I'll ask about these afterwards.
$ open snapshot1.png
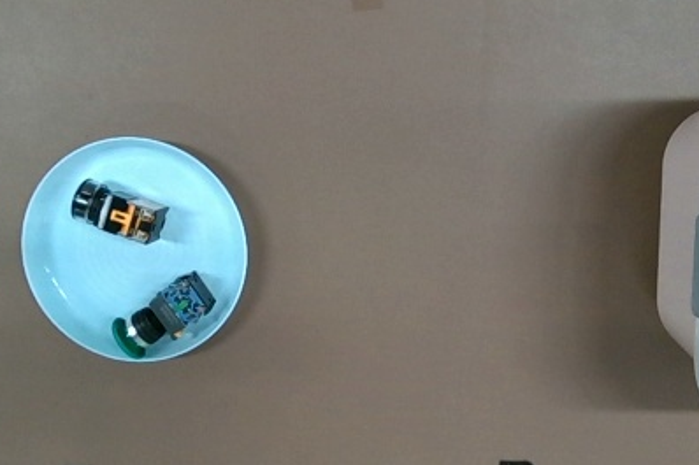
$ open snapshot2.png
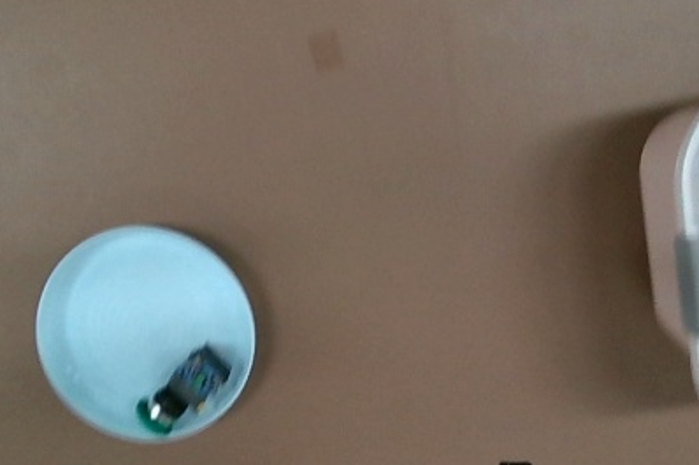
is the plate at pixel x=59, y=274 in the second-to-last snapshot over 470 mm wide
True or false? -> false
